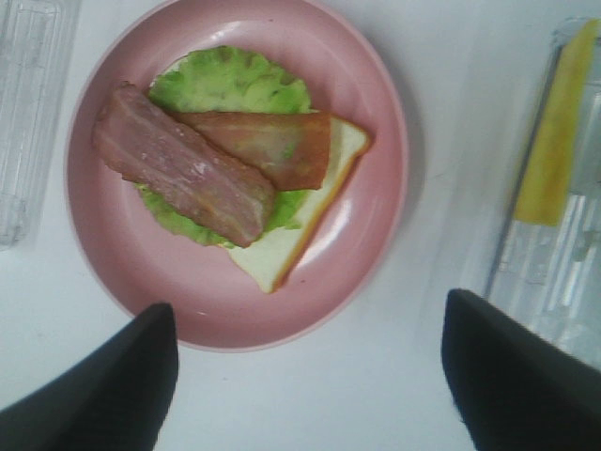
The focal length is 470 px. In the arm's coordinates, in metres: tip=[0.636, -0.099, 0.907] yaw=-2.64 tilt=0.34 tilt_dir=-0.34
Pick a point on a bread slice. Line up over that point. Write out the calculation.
Bread slice: at (268, 260)
Going straight down, the gripper lands at: (355, 231)
Error right in the picture ≈ -0.049 m
Error up in the picture ≈ -0.017 m
Picture right, in the arm's axes = (cos(yaw), sin(yaw)) = (cos(-2.64), sin(-2.64)) = (-0.877, -0.481)
Picture up, in the arm's axes = (-sin(yaw), cos(yaw)) = (0.481, -0.877)
Move = error right × picture right + error up × picture up = -0.049 × (-0.877, -0.481) + (-0.017) × (0.481, -0.877) = (0.035, 0.038) m
New position = tip + move = (0.636, -0.099) + (0.035, 0.038) = (0.671, -0.061) m
Distance to move = √(0.035² + 0.038²) = 0.052 m
Lined up before the move (within 0.02 m)? 0.052 ≥ 0.02, so no
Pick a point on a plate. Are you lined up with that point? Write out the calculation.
Plate: at (145, 265)
Going straight down, the gripper lands at: (355, 231)
Error right in the picture ≈ -0.136 m
Error up in the picture ≈ -0.028 m
Picture right, in the arm's axes = (cos(yaw), sin(yaw)) = (cos(-2.64), sin(-2.64)) = (-0.877, -0.481)
Picture up, in the arm's axes = (-sin(yaw), cos(yaw)) = (0.481, -0.877)
Move = error right × picture right + error up × picture up = -0.136 × (-0.877, -0.481) + (-0.028) × (0.481, -0.877) = (0.106, 0.090) m
New position = tip + move = (0.636, -0.099) + (0.106, 0.090) = (0.742, -0.009) m
Distance to move = √(0.106² + 0.090²) = 0.139 m
Lined up (within 0.02 m)? 0.139 ≥ 0.02, so no
